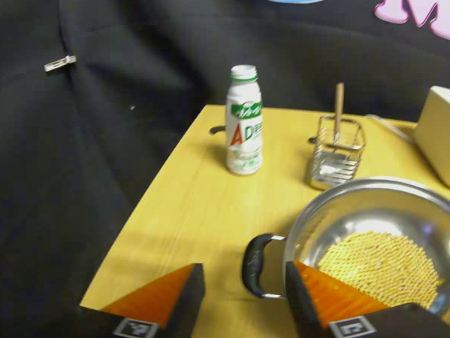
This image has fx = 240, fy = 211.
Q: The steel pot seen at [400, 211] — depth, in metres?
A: 0.277 metres
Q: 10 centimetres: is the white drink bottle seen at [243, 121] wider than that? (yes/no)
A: no
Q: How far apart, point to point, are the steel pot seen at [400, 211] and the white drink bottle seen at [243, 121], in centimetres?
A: 26.6 centimetres
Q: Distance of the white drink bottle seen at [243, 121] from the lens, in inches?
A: 13.4 inches
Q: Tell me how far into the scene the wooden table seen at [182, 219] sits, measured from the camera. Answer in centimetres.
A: 31.4 centimetres
